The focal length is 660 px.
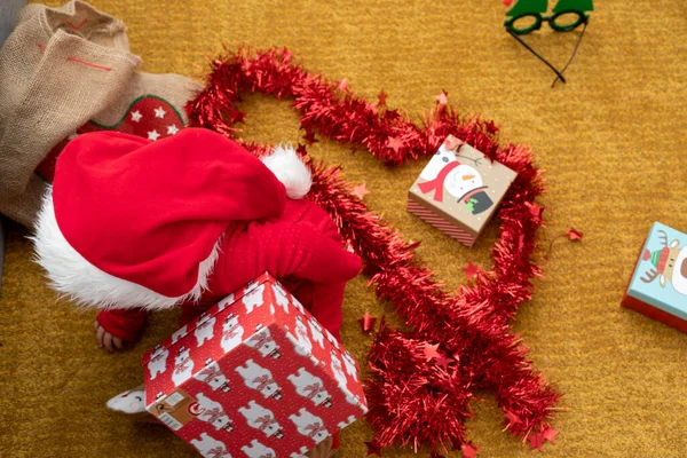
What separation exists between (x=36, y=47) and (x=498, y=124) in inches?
35.6

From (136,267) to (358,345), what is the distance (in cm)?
53

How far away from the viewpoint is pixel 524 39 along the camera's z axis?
1.48m

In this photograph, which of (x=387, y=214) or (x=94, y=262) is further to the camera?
(x=387, y=214)

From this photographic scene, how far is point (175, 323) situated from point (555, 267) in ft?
2.41

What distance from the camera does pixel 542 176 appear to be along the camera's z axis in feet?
4.46

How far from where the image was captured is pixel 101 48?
1.20 metres

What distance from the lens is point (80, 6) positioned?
1232mm

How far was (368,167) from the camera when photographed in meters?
1.36

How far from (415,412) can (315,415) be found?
0.78 feet

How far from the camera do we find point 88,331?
1229 millimetres

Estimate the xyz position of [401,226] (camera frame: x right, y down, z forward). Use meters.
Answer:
(0.11, -0.01, 1.32)

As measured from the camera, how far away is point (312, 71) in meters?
1.45

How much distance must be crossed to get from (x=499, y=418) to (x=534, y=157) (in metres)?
0.54

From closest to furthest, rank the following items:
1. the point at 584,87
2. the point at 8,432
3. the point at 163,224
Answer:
1. the point at 163,224
2. the point at 8,432
3. the point at 584,87

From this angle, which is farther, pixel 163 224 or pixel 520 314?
pixel 520 314

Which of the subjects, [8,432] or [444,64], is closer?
[8,432]

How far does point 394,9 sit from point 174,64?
0.51 metres

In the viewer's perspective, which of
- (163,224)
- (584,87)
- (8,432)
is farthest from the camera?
(584,87)

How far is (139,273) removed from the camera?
82 centimetres

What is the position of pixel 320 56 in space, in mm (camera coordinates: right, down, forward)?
(-52, -379, 1461)

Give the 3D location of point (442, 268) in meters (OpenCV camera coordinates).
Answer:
(0.19, 0.08, 1.29)

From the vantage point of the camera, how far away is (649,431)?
3.89ft
